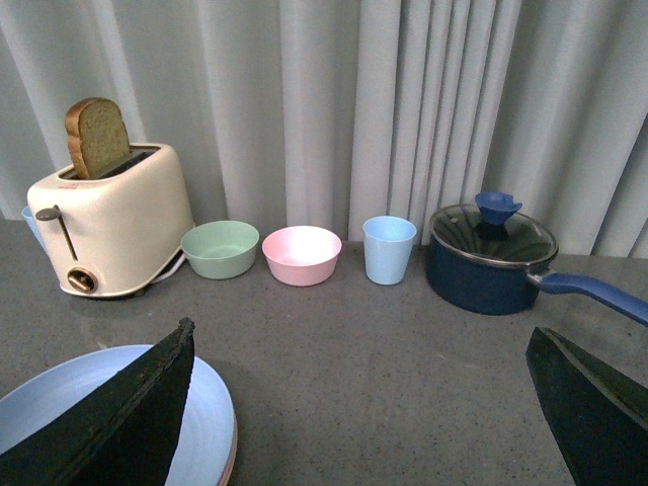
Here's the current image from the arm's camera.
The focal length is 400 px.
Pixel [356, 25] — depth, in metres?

0.556m.

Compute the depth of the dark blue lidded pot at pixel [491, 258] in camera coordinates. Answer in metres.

0.494m.

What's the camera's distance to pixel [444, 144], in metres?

0.603m.

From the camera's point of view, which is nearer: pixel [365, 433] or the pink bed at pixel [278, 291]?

Not found.

